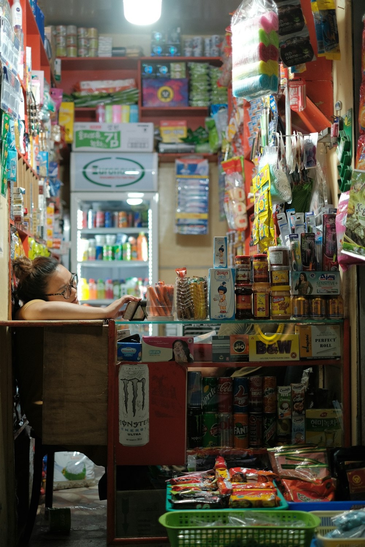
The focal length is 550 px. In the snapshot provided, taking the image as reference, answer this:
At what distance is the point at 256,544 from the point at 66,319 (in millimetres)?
1406

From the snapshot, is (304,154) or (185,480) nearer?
(185,480)

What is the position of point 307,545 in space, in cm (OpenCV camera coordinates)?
(41, 90, 183)

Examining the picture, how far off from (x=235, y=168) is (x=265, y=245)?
5.56ft

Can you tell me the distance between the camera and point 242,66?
284 centimetres

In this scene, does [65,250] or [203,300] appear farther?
[65,250]

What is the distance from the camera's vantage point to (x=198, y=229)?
6141mm

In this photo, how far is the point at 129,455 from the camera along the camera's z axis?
2596mm

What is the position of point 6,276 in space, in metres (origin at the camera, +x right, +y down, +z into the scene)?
(-0.92, 0.02, 2.90)

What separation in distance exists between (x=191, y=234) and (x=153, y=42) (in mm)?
2200

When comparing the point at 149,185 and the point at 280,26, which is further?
the point at 149,185

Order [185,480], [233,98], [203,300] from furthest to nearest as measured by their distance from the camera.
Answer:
[233,98], [203,300], [185,480]

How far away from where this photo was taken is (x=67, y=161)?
6395 millimetres

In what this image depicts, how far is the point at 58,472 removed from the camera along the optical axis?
12.9 feet

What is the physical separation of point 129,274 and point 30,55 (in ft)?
9.40

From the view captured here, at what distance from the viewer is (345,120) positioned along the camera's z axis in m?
2.73

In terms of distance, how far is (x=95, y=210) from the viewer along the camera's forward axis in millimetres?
6289

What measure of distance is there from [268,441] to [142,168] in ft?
12.9

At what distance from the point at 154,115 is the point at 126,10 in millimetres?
1410

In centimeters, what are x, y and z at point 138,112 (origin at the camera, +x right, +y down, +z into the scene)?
(-49, -180, 617)

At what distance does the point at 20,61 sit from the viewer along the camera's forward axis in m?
3.23

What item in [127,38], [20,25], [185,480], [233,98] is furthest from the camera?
[127,38]

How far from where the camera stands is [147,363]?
8.64ft
